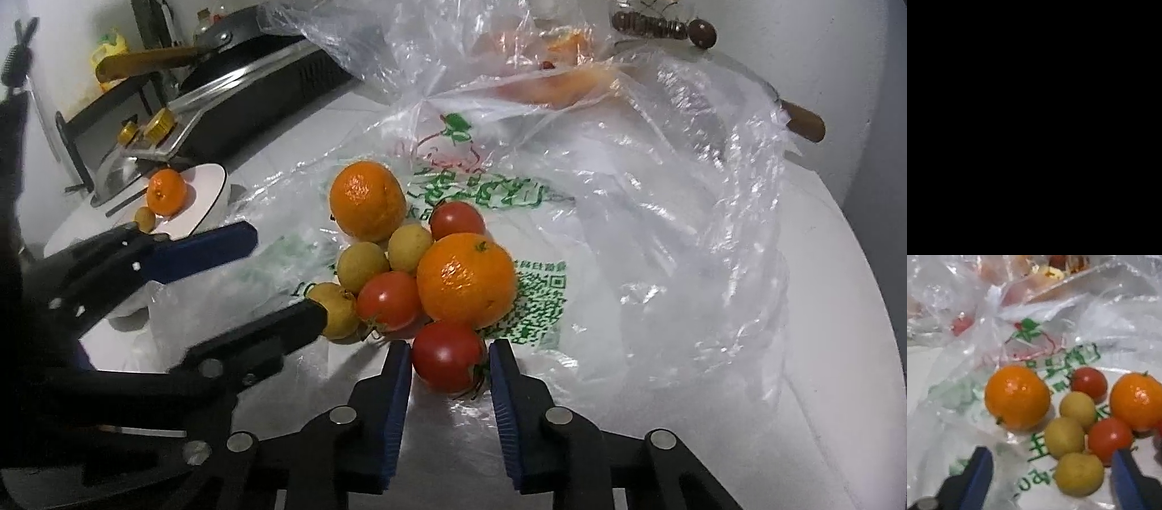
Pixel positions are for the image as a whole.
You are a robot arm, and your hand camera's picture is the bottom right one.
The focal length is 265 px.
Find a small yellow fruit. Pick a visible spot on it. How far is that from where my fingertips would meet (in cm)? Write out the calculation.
Where the fingertips would meet: pixel (1049, 456), depth ≈ 13.1 cm
Small yellow fruit: pixel (1079, 474), depth ≈ 13.2 cm
Ahead = object depth - fingertip depth = 13.2 - 13.1 = 0.1 cm
Right of the fingertips ≈ 1.5 cm
Down from the fingertips ≈ 1.0 cm
Total distance = √(ahead² + right² + down²) = √(0.1² + 1.5² + 1.0²) = 1.8 cm
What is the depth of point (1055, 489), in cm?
14.7
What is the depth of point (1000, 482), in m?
0.152
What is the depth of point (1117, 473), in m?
0.112
